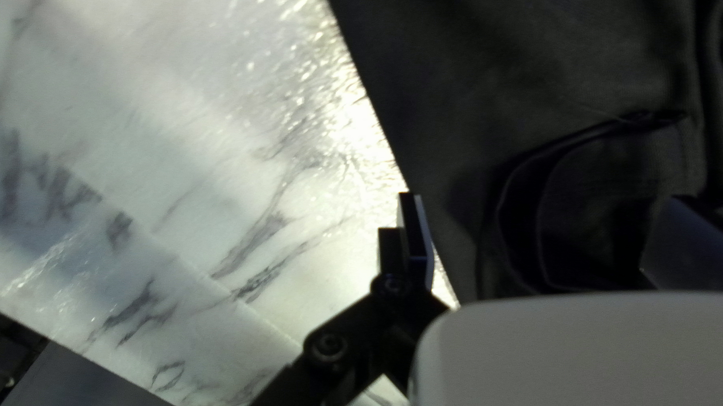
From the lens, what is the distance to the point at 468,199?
18.1cm

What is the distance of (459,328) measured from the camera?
0.254 feet

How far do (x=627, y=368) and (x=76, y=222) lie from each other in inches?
9.82

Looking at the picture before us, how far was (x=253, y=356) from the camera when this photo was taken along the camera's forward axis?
0.955 ft

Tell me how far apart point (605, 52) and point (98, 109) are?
7.79 inches

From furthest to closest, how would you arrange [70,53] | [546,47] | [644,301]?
[70,53] → [546,47] → [644,301]

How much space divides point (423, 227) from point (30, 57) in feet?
0.554

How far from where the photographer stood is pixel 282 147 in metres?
0.181

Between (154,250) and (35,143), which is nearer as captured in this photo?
(35,143)

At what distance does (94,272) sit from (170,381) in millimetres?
123

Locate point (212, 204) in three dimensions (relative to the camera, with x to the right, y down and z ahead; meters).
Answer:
(-0.075, -0.005, 0.204)

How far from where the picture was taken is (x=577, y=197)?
6.73 inches

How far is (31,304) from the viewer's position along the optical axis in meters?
0.271

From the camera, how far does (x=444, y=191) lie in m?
0.179

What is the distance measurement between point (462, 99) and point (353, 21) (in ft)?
0.158

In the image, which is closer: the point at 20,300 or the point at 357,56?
the point at 357,56

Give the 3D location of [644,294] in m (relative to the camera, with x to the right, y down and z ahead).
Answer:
(0.057, 0.016, 0.083)

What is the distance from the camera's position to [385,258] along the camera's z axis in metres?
0.124

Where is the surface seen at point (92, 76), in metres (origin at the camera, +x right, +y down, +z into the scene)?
(-0.110, -0.056, 0.167)

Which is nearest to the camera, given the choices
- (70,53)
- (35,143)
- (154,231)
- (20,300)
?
(70,53)

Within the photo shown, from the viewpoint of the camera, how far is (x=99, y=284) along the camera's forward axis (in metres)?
0.251

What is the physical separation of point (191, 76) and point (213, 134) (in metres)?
0.025

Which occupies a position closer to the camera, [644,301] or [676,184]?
[644,301]
